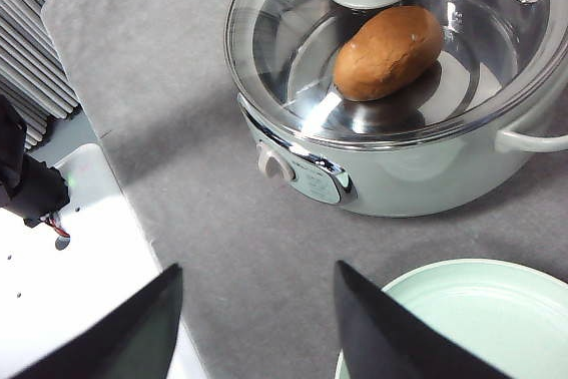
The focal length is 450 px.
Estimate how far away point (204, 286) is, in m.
0.421
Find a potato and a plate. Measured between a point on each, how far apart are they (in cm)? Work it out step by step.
Potato: at (398, 44), depth ≈ 34.7 cm
Plate: at (502, 310), depth ≈ 32.9 cm
Gap in the image plane ≈ 20.9 cm
Depth gap = 34.7 − 32.9 = 1.8 cm
Straight-line distance = √(gap in the image plane² + depth gap²) = √(20.9² + 1.8²) = 21.0 cm
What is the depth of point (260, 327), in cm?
38.7
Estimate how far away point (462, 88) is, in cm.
38.0
